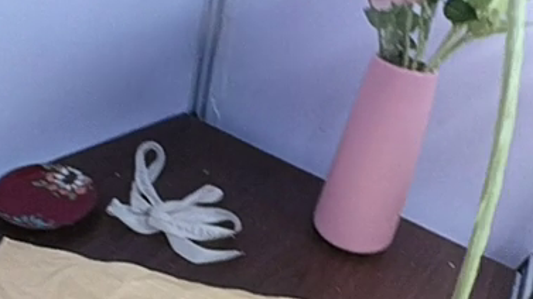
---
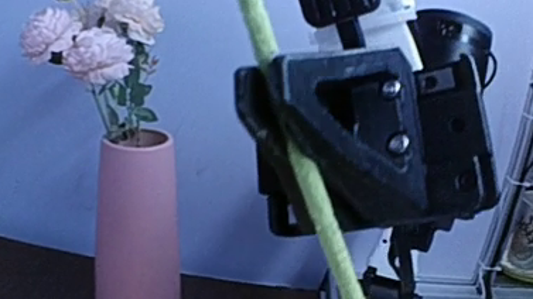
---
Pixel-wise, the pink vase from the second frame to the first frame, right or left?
Right

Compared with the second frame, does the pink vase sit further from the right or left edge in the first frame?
Left

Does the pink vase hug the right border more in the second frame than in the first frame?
No

